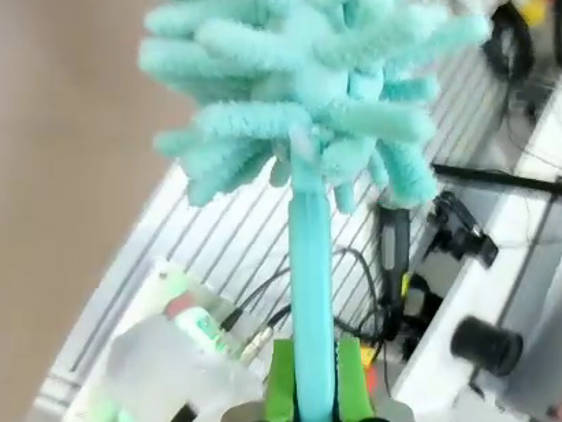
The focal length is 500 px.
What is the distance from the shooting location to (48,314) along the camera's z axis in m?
0.39

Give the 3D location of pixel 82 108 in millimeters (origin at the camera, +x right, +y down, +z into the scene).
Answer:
(-162, -85, 380)

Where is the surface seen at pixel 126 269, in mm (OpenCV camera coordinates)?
(-184, 67, 568)

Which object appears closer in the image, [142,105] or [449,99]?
[142,105]

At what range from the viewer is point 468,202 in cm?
83.2

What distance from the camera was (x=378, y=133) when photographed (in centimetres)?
10.2

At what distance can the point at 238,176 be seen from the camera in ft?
0.38

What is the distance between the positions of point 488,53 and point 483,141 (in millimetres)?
171

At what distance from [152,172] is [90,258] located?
3.59 inches

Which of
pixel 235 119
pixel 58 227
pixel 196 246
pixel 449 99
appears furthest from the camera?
pixel 449 99

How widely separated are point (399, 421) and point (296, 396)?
0.091 ft

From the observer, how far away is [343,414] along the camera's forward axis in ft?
0.38

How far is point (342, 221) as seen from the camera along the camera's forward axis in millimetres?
734

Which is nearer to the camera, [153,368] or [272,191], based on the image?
[153,368]

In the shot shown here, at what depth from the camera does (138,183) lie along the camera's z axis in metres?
0.42

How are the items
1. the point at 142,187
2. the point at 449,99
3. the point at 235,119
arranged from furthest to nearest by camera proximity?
1. the point at 449,99
2. the point at 142,187
3. the point at 235,119

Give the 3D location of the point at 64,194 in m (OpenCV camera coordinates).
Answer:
(-0.178, -0.016, 0.384)

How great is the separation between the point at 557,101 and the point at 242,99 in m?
0.94

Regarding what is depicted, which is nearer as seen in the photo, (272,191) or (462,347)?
(272,191)

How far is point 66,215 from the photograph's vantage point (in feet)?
1.27

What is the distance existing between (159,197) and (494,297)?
608mm

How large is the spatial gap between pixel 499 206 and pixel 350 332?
1.105 ft

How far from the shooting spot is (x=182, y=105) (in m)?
0.43
